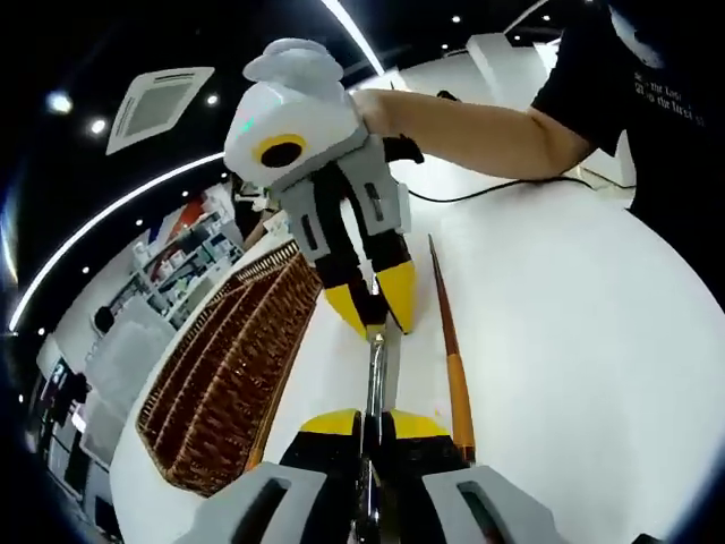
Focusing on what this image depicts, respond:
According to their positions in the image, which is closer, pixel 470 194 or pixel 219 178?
pixel 470 194

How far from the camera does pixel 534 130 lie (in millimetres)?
187

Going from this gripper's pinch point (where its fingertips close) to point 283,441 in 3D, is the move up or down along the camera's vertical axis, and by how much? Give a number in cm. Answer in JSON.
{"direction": "down", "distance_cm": 5.1}

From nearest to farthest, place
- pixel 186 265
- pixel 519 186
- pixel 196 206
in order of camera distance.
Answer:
pixel 519 186 → pixel 186 265 → pixel 196 206

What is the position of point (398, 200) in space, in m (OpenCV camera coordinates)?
(0.014, -0.056, 0.135)

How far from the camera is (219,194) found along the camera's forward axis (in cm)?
401.3

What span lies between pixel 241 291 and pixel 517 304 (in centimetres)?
32.7

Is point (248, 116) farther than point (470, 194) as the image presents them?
No

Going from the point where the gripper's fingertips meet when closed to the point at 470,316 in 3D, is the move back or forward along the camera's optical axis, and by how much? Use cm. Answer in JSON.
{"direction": "forward", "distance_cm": 2.2}

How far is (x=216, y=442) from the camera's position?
4.56 inches

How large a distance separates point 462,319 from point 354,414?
0.09 metres

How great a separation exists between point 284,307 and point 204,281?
2823 mm

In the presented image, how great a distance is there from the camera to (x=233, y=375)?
0.495 ft

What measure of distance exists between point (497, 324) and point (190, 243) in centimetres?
441.5

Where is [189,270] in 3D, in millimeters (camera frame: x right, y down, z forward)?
(-3070, -385, 3078)

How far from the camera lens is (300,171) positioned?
13.2 cm

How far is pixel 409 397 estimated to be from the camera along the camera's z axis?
0.403 ft

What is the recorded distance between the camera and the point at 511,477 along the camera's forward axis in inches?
2.50

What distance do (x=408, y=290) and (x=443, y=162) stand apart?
57.8 cm

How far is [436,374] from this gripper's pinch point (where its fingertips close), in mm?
38

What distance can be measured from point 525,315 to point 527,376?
1.65 inches

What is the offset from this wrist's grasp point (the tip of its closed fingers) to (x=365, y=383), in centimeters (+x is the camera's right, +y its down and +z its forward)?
(-0.4, 0.7, 2.0)

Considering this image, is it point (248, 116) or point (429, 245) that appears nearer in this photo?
point (248, 116)

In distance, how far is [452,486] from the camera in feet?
0.14

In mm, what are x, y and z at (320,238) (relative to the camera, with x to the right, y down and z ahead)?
(-38, -37, 157)

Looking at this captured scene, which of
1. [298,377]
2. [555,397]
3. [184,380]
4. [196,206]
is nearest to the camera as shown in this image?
[555,397]

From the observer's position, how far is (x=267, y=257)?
38.1cm
